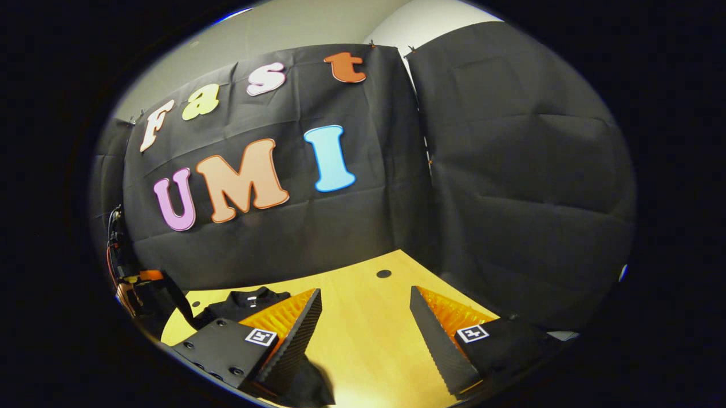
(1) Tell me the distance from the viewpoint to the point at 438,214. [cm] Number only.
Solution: 94.1
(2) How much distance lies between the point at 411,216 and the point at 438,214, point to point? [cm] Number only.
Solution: 18.6
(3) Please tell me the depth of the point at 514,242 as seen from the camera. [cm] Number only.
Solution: 59.2
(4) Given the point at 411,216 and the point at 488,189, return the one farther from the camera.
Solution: point at 411,216
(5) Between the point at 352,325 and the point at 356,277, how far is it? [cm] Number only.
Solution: 27.0
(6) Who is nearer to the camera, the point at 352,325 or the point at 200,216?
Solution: point at 352,325
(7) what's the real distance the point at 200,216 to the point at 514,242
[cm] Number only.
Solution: 136.6
